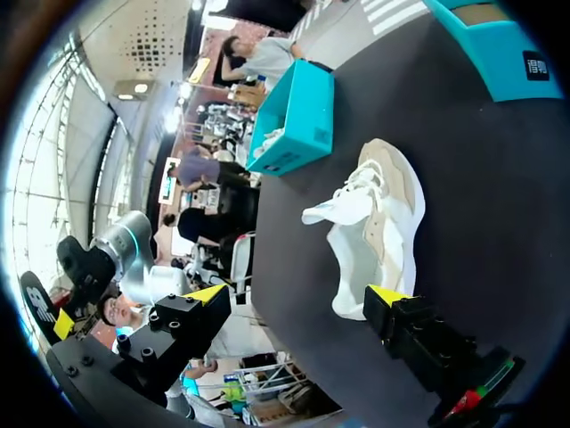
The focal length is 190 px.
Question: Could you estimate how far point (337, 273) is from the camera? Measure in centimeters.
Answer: 39.9 cm

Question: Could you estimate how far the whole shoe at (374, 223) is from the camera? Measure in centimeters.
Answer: 20.8 cm

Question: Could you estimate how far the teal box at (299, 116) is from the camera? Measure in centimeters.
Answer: 41.6 cm

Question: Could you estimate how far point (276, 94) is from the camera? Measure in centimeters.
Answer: 60.1 cm

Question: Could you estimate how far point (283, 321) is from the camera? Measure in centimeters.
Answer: 59.7 cm

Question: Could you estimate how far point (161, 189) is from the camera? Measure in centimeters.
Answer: 493.9 cm

